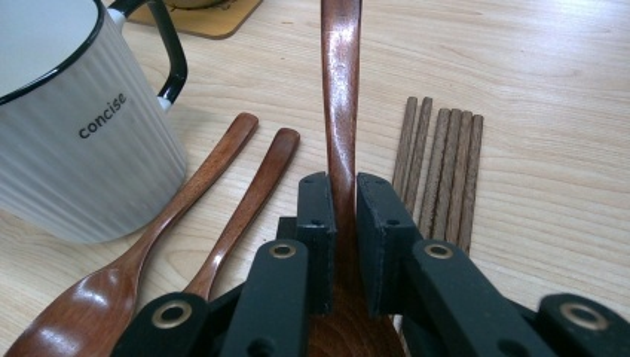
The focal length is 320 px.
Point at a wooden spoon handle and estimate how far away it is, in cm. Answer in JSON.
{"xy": [241, 130], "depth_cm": 21.0}
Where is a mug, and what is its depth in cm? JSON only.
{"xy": [92, 155], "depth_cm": 13.0}
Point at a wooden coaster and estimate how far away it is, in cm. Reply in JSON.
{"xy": [213, 23], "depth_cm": 28.7}
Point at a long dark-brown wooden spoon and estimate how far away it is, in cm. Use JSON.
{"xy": [78, 329], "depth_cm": 14.2}
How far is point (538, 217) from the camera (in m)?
0.174
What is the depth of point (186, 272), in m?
0.166
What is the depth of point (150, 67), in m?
0.262
